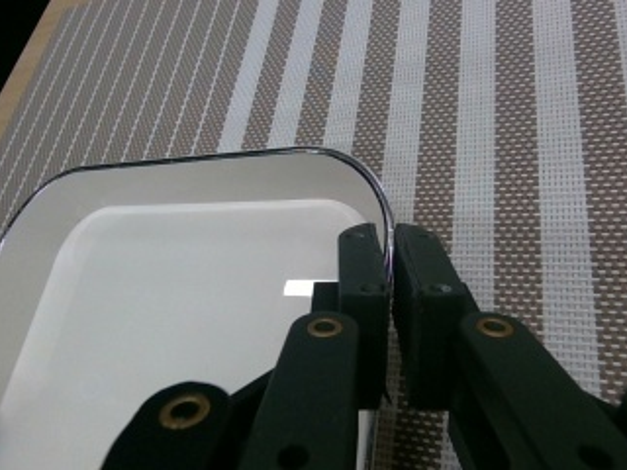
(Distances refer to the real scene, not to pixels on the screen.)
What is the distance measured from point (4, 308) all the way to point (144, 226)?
0.184 feet

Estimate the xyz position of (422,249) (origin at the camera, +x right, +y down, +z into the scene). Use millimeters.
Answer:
(22, 3, 84)

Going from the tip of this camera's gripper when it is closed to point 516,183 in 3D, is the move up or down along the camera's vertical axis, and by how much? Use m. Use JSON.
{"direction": "up", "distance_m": 0.021}

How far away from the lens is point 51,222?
17.5cm

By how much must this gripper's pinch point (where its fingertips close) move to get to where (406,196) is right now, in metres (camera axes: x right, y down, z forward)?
(0.009, -0.018, 0.015)

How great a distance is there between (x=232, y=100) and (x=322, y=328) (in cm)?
13.1

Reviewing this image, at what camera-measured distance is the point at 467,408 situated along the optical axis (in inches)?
2.65

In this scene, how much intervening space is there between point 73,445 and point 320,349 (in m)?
0.107

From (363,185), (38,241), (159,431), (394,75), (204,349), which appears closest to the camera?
(159,431)

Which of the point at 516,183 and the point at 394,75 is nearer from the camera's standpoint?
the point at 516,183

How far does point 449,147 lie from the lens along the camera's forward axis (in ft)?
0.413

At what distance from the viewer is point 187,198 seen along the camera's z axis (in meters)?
0.158

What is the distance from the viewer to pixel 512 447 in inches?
1.90

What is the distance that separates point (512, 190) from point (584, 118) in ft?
0.095

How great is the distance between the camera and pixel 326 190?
0.393ft

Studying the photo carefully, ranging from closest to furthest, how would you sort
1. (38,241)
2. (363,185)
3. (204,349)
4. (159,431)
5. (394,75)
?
(159,431)
(363,185)
(204,349)
(394,75)
(38,241)

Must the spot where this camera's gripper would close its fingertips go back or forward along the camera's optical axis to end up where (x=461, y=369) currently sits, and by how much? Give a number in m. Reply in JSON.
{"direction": "back", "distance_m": 0.045}

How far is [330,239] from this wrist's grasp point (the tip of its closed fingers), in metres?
0.016

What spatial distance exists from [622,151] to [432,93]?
0.058 metres

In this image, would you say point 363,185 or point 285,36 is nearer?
point 363,185

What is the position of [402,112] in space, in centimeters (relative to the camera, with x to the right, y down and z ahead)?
(2.9, -4.0, 13.8)

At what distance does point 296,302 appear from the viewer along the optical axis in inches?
4.40

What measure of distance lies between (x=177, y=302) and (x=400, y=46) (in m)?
0.117

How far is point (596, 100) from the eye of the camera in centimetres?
11.2

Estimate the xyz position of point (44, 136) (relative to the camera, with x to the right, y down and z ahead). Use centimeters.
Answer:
(-13.4, -5.0, 22.5)

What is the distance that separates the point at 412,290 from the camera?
7.3 cm

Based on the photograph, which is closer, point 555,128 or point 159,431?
point 159,431
